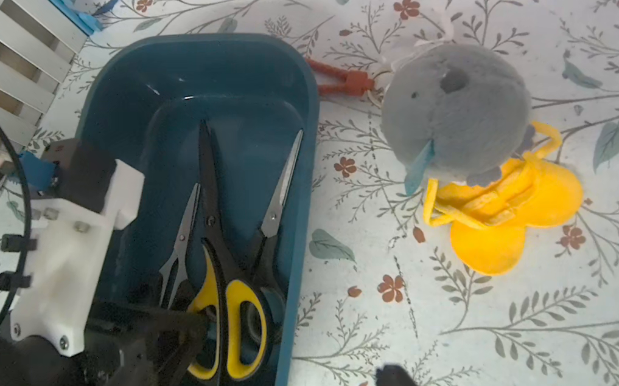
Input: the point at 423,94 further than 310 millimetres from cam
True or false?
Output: false
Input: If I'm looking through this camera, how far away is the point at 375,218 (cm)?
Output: about 29 centimetres
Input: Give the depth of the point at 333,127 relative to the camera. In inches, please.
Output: about 12 inches
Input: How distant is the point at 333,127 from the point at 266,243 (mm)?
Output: about 94 millimetres
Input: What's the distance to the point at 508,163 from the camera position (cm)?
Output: about 27 centimetres
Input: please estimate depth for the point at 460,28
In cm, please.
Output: about 31 centimetres
